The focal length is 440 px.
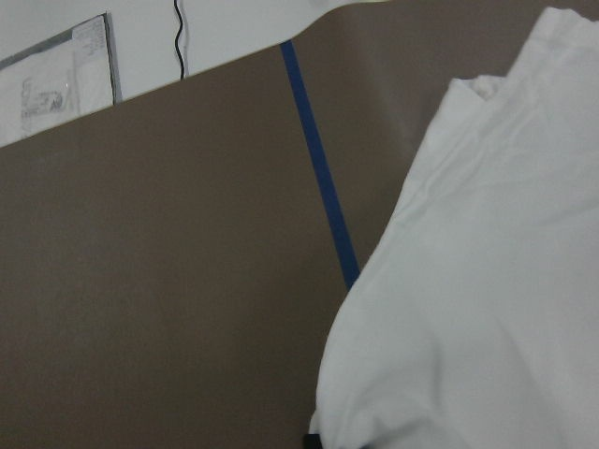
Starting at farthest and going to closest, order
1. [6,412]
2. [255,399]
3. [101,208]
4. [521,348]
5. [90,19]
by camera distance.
[90,19] → [101,208] → [6,412] → [255,399] → [521,348]

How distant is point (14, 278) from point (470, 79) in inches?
14.19

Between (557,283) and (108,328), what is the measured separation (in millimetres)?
270

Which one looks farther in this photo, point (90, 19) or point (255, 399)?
point (90, 19)

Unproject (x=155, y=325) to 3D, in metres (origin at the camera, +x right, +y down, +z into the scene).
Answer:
(-0.092, 0.063, 0.279)

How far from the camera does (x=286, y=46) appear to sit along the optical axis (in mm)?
359

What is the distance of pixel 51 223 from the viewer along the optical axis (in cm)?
33.8

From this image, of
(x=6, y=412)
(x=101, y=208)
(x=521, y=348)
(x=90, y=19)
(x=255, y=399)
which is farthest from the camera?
(x=90, y=19)

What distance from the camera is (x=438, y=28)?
327 millimetres

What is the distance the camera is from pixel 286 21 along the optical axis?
1.746ft

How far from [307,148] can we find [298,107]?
39mm

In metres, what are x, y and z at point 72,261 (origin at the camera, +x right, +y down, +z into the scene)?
(-0.166, 0.025, 0.317)

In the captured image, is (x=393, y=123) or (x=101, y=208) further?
(x=101, y=208)

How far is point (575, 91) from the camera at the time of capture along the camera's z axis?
0.270 meters

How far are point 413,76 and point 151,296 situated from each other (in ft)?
0.783

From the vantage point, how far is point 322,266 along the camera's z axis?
268mm

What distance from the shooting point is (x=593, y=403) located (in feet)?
0.664

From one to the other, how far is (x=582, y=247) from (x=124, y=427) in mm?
276

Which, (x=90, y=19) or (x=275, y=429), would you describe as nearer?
(x=275, y=429)

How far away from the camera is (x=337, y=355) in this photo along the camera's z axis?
0.737 feet

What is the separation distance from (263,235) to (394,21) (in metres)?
0.200

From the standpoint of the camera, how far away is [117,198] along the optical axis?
1.091 feet

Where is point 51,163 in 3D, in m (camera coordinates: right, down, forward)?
(-0.210, -0.054, 0.368)
